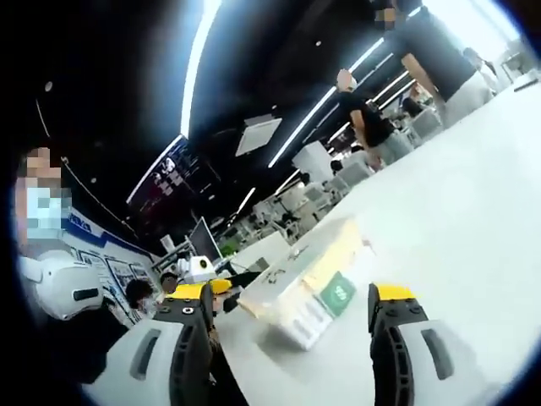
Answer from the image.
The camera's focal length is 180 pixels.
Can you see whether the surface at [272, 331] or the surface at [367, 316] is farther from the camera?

surface at [272, 331]

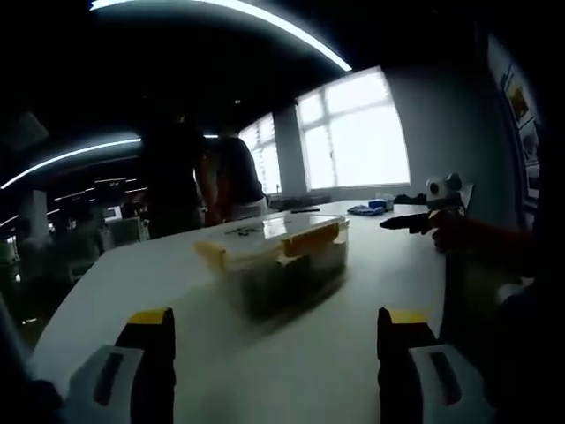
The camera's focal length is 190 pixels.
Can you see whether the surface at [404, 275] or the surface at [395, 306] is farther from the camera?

surface at [404, 275]

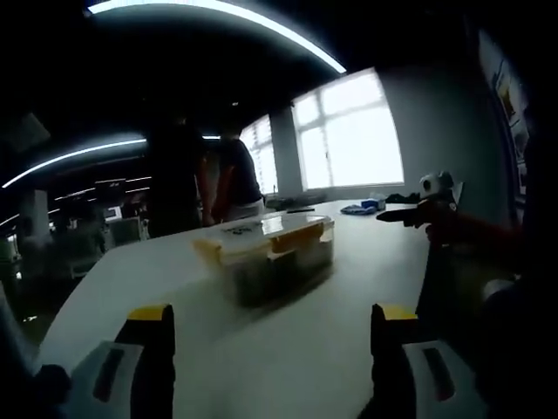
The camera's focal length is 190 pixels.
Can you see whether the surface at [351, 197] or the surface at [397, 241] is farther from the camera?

surface at [351, 197]

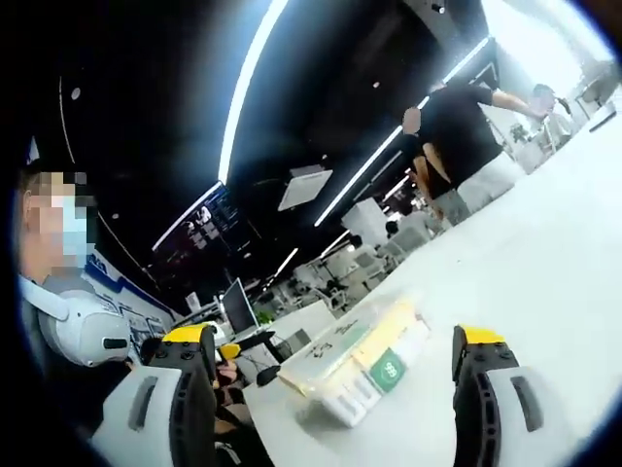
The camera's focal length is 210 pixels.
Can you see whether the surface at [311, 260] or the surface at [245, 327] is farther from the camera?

surface at [311, 260]

